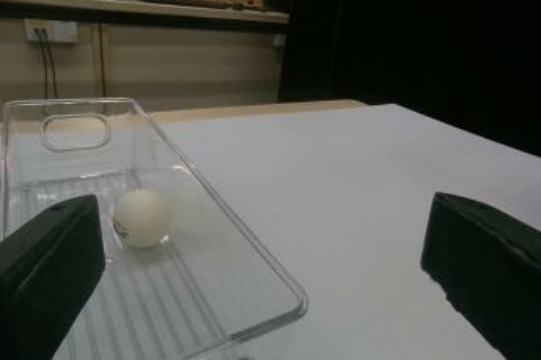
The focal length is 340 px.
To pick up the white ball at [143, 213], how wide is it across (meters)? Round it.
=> 0.04m
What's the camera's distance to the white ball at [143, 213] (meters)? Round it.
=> 0.23m
